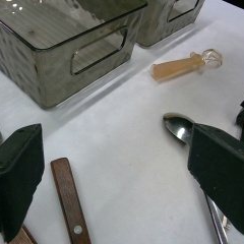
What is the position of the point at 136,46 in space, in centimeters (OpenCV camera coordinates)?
(2.1, -11.3, 33.0)

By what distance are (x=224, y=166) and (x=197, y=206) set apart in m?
0.133

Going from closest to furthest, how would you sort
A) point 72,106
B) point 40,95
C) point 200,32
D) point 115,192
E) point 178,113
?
1. point 115,192
2. point 40,95
3. point 72,106
4. point 178,113
5. point 200,32

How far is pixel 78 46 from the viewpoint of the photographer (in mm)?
197

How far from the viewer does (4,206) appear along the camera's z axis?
0.063 metres

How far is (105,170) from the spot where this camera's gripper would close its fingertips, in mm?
97

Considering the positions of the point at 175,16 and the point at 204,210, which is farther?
the point at 175,16

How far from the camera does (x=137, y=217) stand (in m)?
0.182

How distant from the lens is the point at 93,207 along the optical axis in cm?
17.8

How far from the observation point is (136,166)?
210mm

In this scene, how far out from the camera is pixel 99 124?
0.758ft

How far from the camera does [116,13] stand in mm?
282

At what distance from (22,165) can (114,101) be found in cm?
18.8

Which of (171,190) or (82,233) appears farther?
(171,190)

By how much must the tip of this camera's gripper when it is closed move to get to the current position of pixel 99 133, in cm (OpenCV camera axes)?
(-2.2, 0.5, 11.1)

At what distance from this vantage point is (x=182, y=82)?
300mm

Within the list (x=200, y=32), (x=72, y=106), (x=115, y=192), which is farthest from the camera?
(x=200, y=32)

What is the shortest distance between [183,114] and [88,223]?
161 mm

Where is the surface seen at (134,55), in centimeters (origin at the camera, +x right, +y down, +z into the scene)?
(1.7, -9.5, 31.6)

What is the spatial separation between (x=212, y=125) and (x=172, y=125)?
5.4cm

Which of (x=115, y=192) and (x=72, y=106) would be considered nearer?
(x=115, y=192)

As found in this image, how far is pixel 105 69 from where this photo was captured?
0.872 feet

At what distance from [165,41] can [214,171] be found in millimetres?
305

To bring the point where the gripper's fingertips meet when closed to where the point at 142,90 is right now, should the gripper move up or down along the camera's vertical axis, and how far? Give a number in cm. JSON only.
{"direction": "up", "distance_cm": 4.5}

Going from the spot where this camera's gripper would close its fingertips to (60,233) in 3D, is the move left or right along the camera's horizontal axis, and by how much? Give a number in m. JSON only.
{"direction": "left", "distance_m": 0.045}

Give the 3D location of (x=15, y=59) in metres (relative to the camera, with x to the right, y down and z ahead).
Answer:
(-0.102, -0.061, 0.202)
